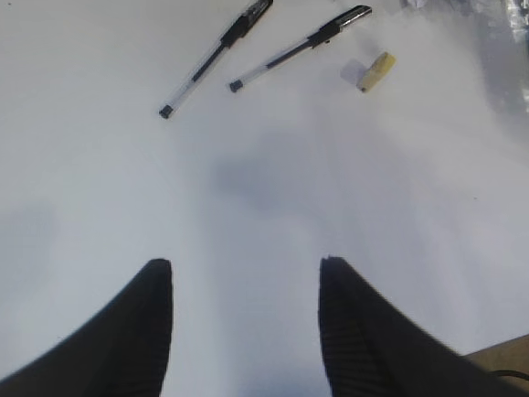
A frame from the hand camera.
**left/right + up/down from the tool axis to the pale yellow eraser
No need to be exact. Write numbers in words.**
one hundred twelve millimetres to the right, twenty-two millimetres up

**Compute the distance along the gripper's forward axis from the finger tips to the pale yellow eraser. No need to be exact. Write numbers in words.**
two hundred sixty-nine millimetres

